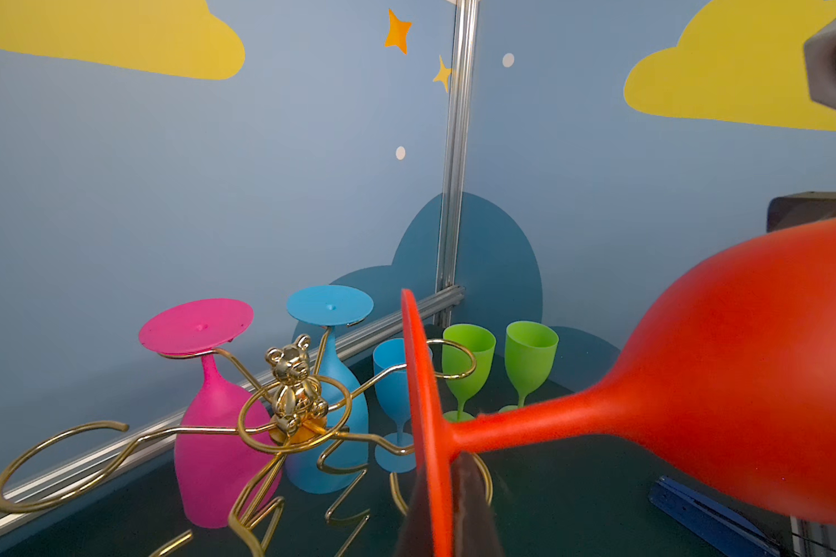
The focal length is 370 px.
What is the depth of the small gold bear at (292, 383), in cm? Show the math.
Real size ≈ 4.3 cm
Edges: (282, 347), (303, 421)
Size in pixels = √((303 - 282)² + (421 - 347)²) = 77 px
Distance = focal length · real size / size in pixels = 370 · 4.3 / 77 = 20.7 cm
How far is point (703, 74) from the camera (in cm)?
57.6
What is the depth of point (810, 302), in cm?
8.5
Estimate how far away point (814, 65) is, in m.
0.155
